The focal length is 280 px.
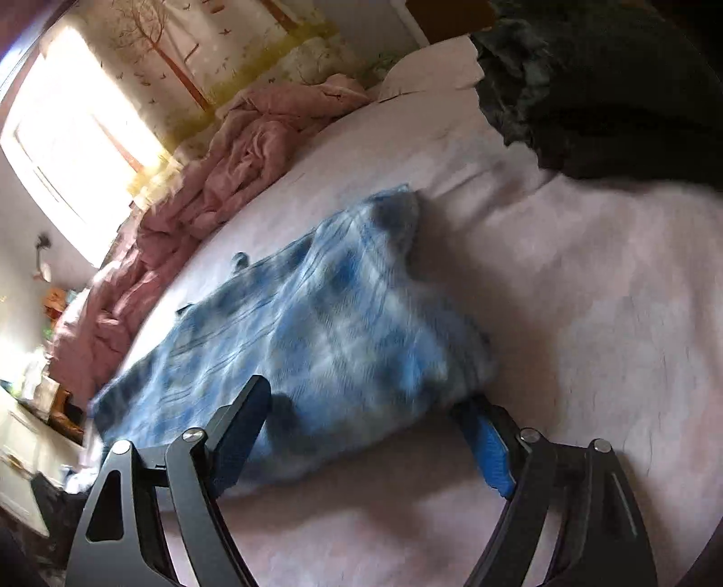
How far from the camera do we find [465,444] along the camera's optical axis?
97 millimetres

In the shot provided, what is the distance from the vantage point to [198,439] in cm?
6.8

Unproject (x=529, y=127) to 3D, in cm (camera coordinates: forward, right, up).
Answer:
(12.7, 10.8, 11.4)

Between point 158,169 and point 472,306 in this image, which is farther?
point 158,169

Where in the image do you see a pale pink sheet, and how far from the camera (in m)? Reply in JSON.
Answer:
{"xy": [587, 280], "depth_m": 0.102}

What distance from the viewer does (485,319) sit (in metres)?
0.127

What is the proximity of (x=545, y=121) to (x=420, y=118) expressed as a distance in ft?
1.082

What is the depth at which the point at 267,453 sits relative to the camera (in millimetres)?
108

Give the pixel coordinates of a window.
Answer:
(68,149)

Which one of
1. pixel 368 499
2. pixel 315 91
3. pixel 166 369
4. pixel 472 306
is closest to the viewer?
pixel 368 499

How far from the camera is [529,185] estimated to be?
16.4 centimetres

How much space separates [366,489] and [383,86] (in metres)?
0.871

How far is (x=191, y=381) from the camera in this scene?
19.4cm

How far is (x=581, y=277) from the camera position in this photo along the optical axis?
0.105m

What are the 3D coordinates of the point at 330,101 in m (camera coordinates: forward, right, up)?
(0.689, -0.096, 0.628)

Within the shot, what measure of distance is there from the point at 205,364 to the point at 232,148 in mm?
752

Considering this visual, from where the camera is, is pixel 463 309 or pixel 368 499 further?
pixel 463 309

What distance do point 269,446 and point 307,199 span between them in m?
0.379

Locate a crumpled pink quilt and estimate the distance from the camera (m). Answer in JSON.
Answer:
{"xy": [235, 166], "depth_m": 0.635}

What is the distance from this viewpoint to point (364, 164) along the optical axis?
36.5cm
